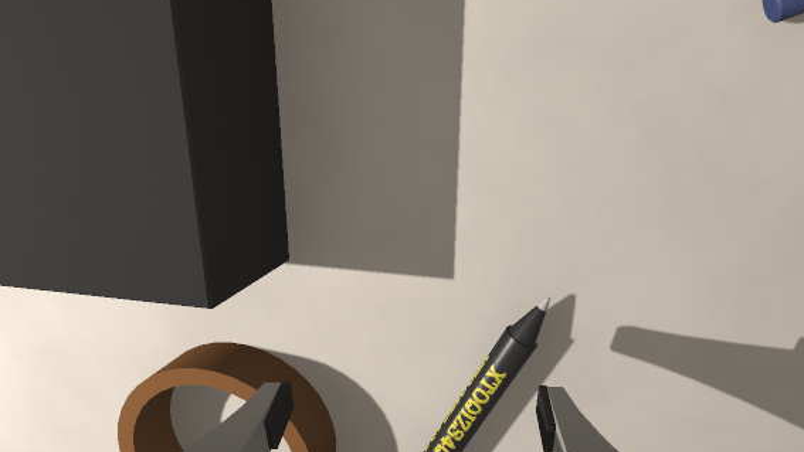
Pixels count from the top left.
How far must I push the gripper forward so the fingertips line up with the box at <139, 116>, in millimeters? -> Roughly 36 millimeters
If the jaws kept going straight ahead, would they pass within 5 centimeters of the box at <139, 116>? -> No
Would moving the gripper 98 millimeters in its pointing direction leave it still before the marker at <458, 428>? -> No
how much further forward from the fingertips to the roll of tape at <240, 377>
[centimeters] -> Roughly 5 centimeters
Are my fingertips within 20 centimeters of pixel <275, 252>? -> Yes
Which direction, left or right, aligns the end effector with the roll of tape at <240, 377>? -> Left
